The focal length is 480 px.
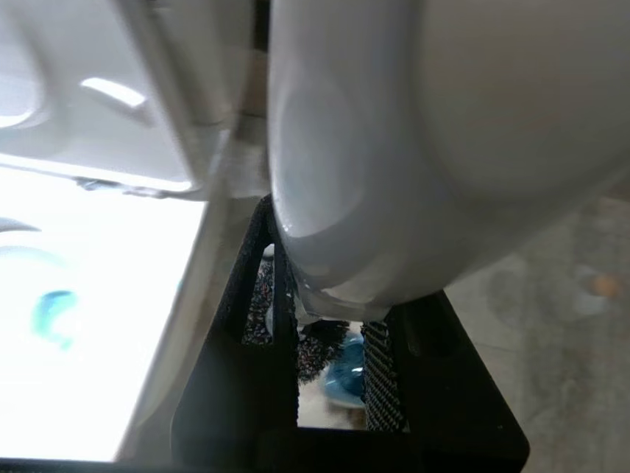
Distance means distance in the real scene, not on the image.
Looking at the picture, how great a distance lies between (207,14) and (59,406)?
1.706ft

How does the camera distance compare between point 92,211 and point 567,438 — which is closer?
point 92,211

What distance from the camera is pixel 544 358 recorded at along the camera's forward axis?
88.3cm

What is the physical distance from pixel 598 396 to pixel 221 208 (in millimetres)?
753

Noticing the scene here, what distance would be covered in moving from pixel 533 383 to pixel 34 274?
830 millimetres

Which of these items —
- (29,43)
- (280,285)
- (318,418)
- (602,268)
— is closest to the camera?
(280,285)

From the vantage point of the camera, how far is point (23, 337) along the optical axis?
625mm

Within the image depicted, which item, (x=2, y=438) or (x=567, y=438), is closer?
(x=2, y=438)

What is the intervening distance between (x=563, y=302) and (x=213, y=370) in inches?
37.84

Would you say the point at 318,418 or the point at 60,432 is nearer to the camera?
the point at 60,432

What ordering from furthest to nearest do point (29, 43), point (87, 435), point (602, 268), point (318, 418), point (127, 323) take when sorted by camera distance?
1. point (602, 268)
2. point (318, 418)
3. point (87, 435)
4. point (127, 323)
5. point (29, 43)

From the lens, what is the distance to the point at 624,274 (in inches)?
36.74

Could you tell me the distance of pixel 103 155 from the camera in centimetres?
43.3

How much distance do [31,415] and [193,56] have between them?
516 millimetres

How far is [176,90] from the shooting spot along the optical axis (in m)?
0.353

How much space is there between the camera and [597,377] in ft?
2.891

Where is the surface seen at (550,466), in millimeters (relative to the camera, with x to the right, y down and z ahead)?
(395, 389, 838)

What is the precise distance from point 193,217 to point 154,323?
11.7 centimetres

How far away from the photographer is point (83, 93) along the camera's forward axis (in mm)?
344

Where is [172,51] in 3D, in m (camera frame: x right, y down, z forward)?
(-0.101, -0.131, 0.326)

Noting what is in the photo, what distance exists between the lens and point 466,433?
0.072 metres

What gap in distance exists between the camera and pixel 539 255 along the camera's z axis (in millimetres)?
928

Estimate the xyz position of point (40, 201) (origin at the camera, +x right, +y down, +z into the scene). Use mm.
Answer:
(-301, -38, 496)
